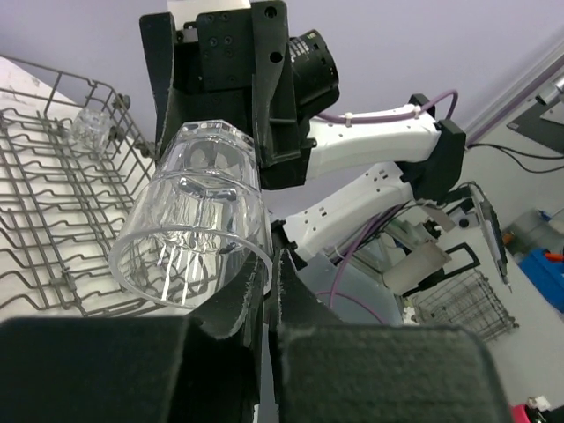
Between the surface at (261, 47) and the surface at (52, 20), the one that lies farther from the camera is the surface at (52, 20).
The camera is separated from the surface at (462, 292) by 228 cm.
Relative to the camera, the surface at (261, 254) sits at a depth of 13 cm.
The estimated depth of the surface at (35, 48) from the camera is 66 cm.
Looking at the surface at (312, 274) and the surface at (412, 242), the one further back is the surface at (412, 242).
The surface at (312, 274) and the surface at (462, 292) sit about 190 cm from each other.
